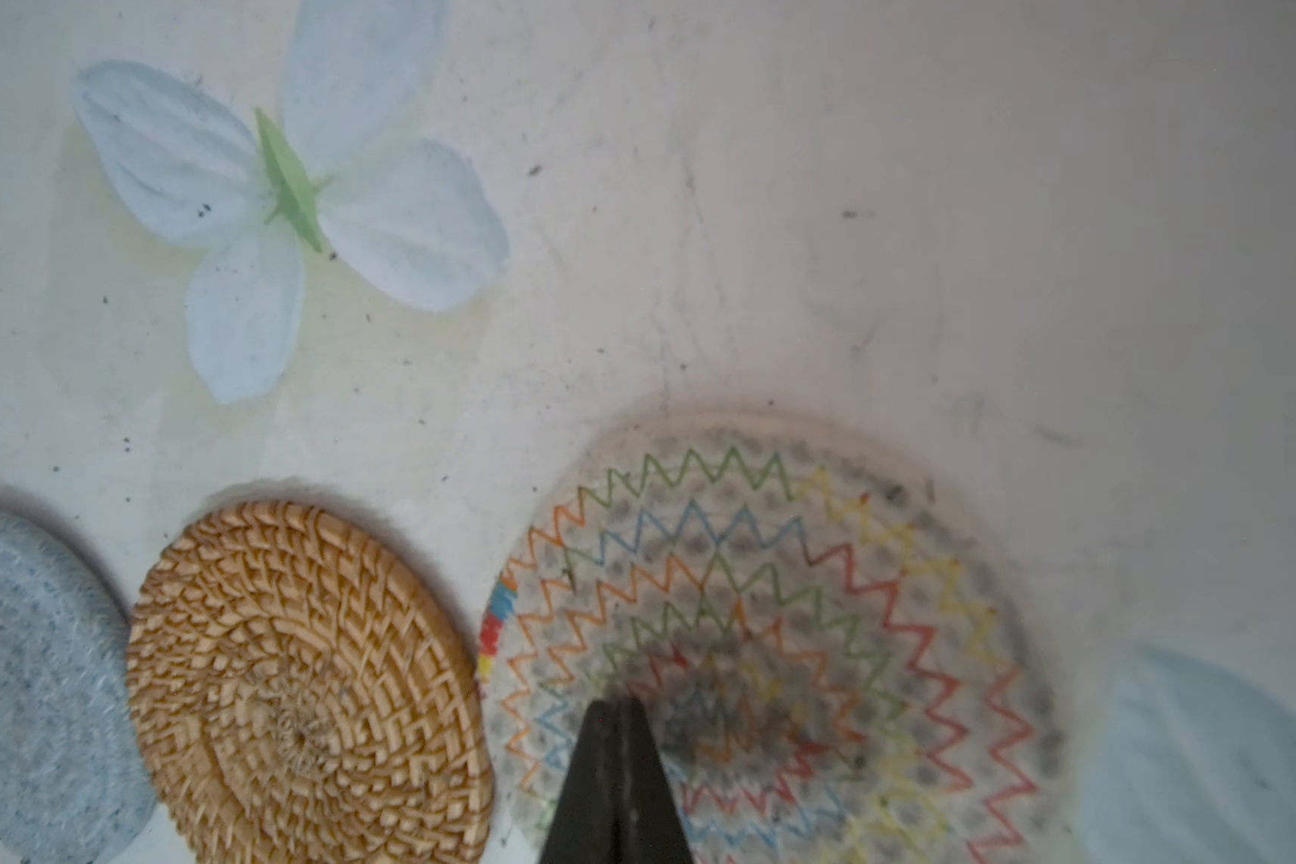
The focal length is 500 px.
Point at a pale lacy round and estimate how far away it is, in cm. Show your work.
Position in the image: (805, 587)
Endpoints: (480, 643), (1030, 643)
Size in the image = 1030 − 480 = 550 px
Actual size ≈ 9.8 cm
Distance from the camera = focal length × actual size ÷ size in the image = 500 × 9.8 ÷ 550 = 8.9 cm
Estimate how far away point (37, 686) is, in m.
0.151
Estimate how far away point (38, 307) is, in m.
0.137
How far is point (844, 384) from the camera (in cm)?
8.5
